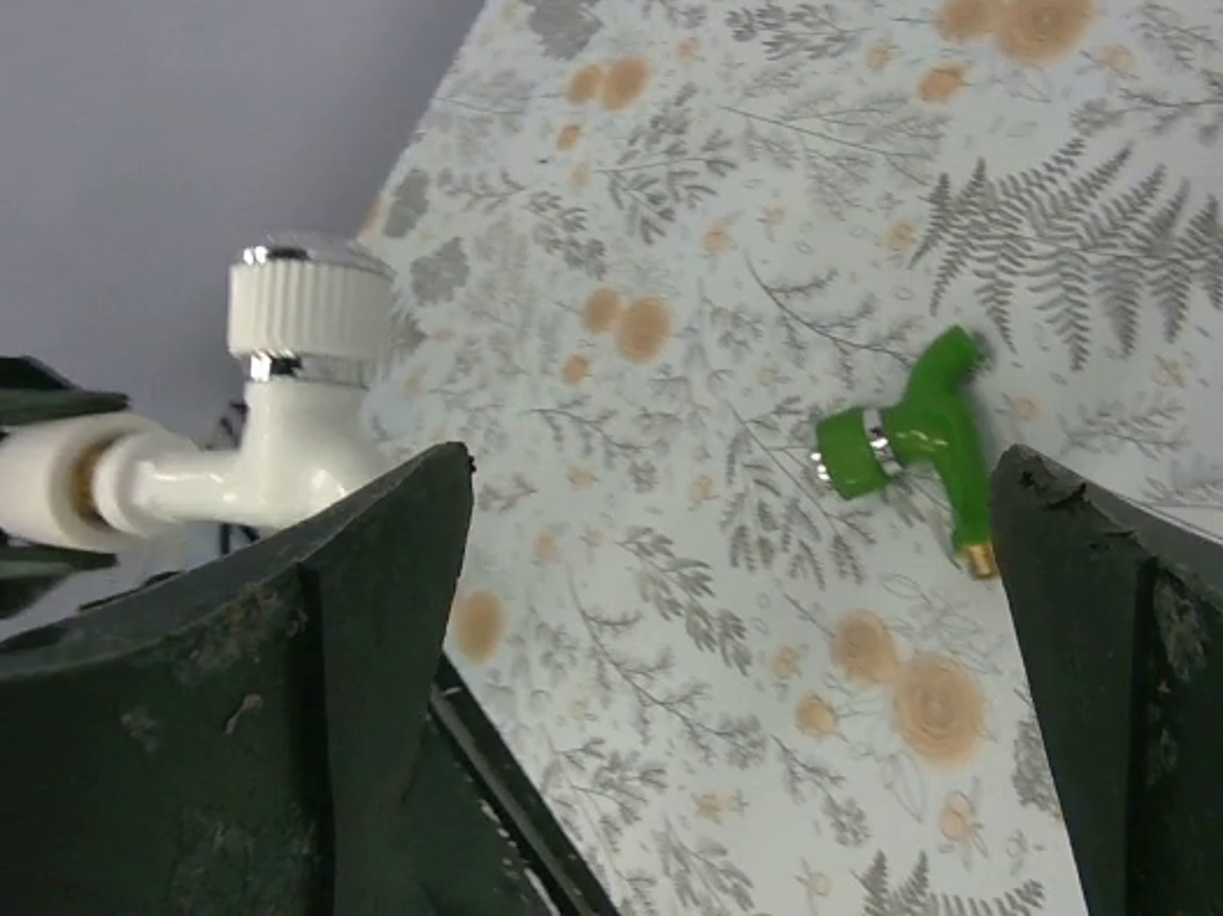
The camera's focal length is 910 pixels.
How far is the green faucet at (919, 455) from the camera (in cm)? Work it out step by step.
Physical size: about 6.7 cm
Edge pixels: (819, 463), (982, 451)
Apparent size = sqrt((982 - 819)^2 + (463 - 451)^2) = 163 px
Distance from the camera = focal length * physical size / apparent size = 910 * 6.7 / 163 = 37.4 cm
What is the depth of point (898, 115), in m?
0.460
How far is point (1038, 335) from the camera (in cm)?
38.6
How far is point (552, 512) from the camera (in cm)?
52.8
